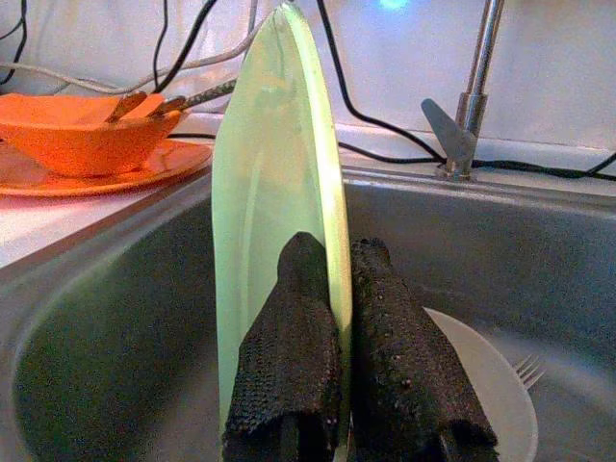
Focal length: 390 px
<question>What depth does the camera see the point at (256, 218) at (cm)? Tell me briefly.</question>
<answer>The depth of the point at (256, 218) is 18.5 cm.</answer>
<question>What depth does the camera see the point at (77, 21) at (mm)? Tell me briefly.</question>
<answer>The point at (77, 21) sits 506 mm from the camera.</answer>
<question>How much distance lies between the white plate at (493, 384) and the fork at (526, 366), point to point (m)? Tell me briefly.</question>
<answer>The estimated distance from the fork at (526, 366) to the white plate at (493, 384) is 0.096 m.</answer>
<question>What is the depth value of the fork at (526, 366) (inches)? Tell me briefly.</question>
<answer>The distance from the camera to the fork at (526, 366) is 15.1 in.</answer>
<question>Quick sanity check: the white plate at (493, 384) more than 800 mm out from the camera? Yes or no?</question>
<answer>no</answer>
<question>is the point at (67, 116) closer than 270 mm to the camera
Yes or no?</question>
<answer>no</answer>
